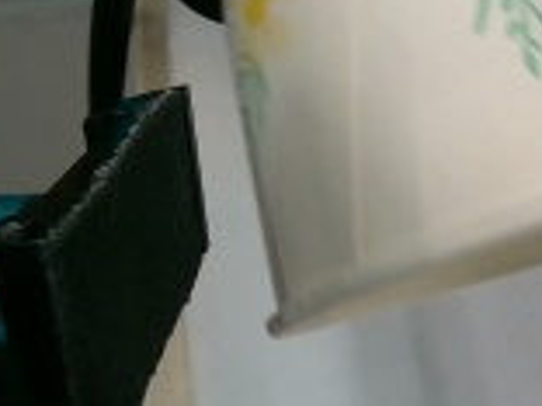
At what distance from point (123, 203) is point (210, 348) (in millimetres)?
155

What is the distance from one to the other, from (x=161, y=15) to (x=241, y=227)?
13.0 cm

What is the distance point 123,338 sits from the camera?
0.088 m

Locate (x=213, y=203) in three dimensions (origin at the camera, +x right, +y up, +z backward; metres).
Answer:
(-0.019, 0.000, -0.276)

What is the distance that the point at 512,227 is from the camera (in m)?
0.090

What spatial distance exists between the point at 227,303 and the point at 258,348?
2.0cm

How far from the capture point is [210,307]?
24.8 centimetres

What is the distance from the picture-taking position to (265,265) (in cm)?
25.5

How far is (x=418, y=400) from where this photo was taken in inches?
8.49

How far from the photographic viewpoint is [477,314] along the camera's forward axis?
0.229 meters

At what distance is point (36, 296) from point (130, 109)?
0.123 feet

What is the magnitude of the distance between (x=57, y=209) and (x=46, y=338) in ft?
0.042

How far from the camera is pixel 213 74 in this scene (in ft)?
1.046

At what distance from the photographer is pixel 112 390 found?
0.279 feet

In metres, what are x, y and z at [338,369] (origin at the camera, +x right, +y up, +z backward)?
(0.021, -0.049, -0.227)

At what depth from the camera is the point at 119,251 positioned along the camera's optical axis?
89 mm

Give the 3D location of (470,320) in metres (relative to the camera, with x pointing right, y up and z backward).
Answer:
(0.062, -0.037, -0.228)
